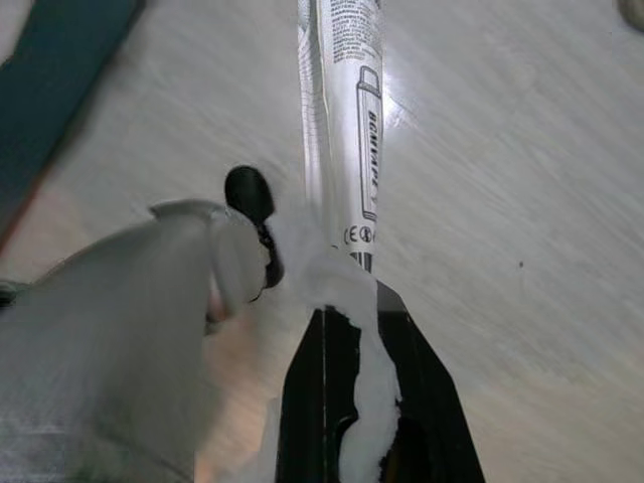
The pale floor near (523, 201) and the tube near (341, 112): which is further from the camera? Answer in a sentence.
=> The pale floor sits farther back.
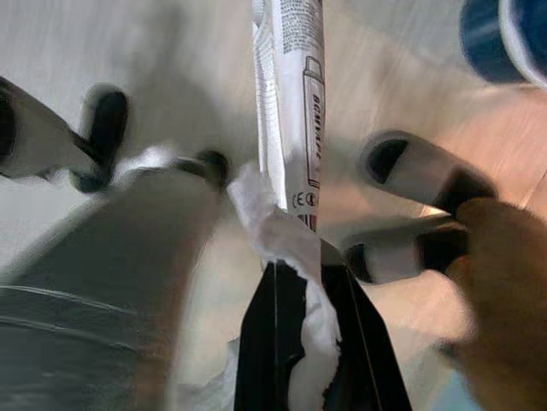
The white printed tube-like wrapper near (291, 103) and the spot at pixel (455, 145): which is further from the camera? Answer in a sentence.
=> The spot at pixel (455, 145) sits farther back.
